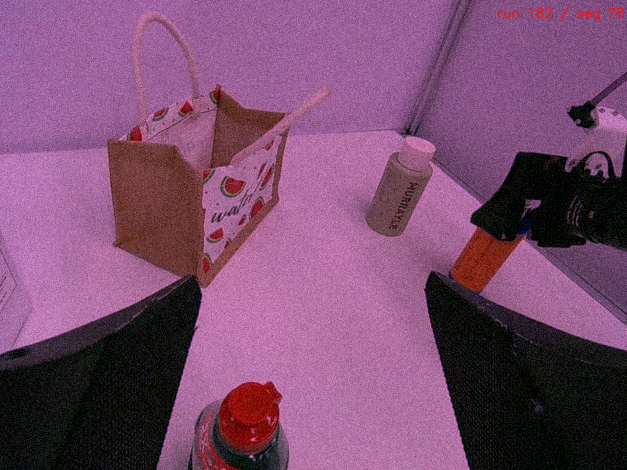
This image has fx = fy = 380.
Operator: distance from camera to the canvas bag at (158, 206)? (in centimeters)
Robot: 43.2
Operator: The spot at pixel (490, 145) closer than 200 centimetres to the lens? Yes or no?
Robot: yes
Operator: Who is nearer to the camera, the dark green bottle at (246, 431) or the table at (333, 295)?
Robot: dark green bottle
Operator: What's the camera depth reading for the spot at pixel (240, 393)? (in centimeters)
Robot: 18.5
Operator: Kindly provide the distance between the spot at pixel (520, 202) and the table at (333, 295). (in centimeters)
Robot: 25.2
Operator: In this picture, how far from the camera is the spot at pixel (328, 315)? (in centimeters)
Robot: 48.3
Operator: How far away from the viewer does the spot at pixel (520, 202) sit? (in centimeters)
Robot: 43.3
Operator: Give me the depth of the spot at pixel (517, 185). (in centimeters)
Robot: 42.2
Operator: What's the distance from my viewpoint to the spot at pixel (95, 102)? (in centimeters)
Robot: 60.5
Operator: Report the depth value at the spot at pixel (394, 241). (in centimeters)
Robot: 62.3
